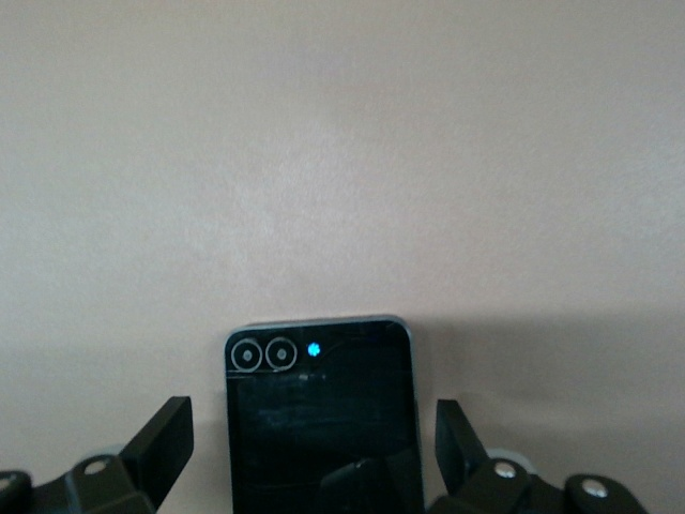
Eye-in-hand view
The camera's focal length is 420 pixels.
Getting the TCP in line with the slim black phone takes 0.2 centimeters to the right and 0.5 centimeters up.
